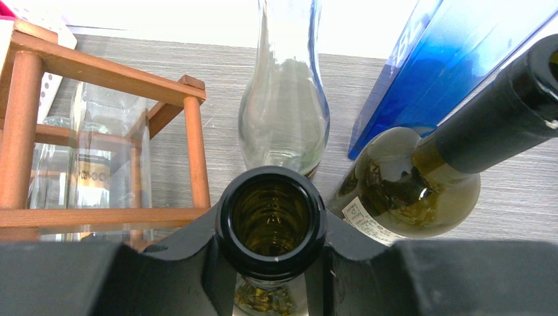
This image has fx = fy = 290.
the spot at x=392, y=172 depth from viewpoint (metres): 0.164
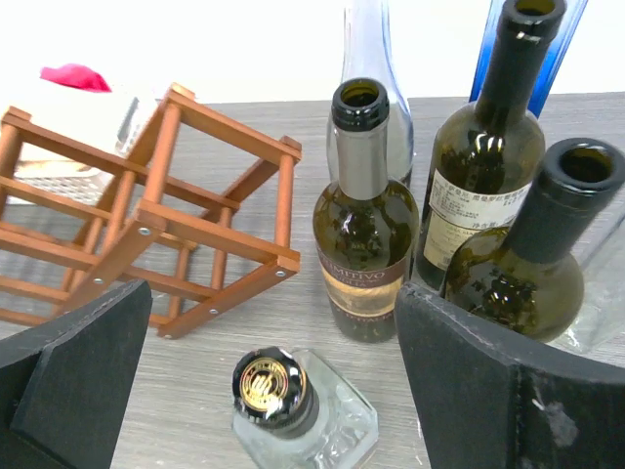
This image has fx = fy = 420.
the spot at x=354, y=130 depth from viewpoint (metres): 0.217
